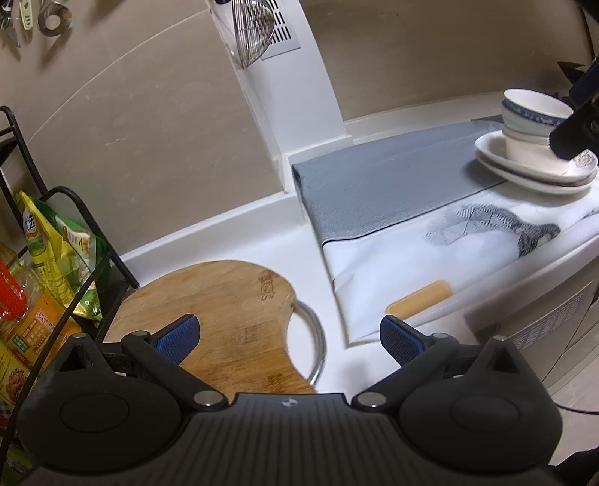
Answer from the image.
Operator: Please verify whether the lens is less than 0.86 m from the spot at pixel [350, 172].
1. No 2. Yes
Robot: 2.
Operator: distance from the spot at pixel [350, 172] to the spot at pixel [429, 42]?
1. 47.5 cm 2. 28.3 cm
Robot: 1.
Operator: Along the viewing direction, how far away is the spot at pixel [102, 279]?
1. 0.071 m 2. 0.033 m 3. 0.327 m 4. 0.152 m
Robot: 3.
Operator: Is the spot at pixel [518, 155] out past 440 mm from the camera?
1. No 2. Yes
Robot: 1.
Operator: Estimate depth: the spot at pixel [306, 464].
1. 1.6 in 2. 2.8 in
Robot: 1.
